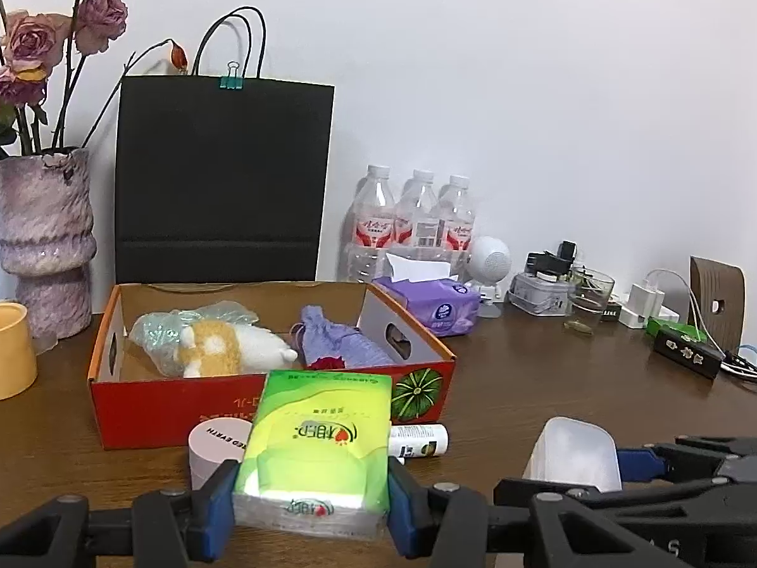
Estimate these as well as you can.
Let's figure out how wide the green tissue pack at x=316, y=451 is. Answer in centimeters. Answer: Roughly 4.4 centimeters.
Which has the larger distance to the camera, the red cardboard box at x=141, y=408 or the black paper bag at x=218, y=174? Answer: The black paper bag is the farther one.
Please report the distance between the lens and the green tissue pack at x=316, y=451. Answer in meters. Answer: The camera is 0.145 meters from the green tissue pack at x=316, y=451.
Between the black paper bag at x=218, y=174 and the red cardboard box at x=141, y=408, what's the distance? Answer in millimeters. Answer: ~299 millimeters
